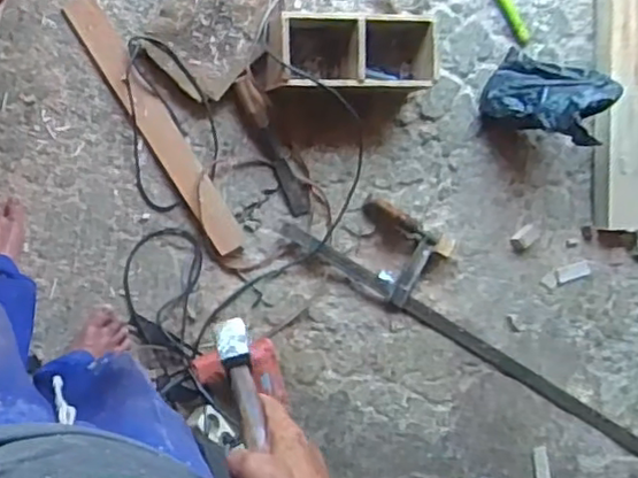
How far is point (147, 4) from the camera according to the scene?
123.0 centimetres

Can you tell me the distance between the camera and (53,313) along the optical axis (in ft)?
3.966

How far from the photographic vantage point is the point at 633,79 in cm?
155.3

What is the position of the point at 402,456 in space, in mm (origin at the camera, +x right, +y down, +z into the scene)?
(152, 427, 1476)

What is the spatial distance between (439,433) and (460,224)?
0.417m

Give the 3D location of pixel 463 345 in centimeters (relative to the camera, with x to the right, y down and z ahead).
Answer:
(27.1, 21.0, 152.0)

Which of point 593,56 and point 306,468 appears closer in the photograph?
point 306,468

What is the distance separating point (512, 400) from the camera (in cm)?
157.4

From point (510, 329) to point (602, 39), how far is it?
596 millimetres

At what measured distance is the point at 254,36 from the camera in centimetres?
127.5

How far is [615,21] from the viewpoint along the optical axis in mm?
1553

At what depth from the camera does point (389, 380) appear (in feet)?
4.794

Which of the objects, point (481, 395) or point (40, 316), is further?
point (481, 395)

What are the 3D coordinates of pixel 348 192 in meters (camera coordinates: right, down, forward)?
(0.047, -0.088, 1.381)

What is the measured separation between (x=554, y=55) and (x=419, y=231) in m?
0.442

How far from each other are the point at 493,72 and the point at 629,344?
63.9cm

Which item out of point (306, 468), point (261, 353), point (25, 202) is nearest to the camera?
point (306, 468)

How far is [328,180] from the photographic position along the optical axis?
54.74 inches

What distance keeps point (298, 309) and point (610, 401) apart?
2.356 ft

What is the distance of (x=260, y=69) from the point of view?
1295 millimetres

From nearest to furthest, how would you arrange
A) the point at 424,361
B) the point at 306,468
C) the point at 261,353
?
the point at 306,468 → the point at 261,353 → the point at 424,361

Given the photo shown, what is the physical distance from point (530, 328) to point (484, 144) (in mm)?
382

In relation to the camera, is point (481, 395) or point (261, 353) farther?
point (481, 395)
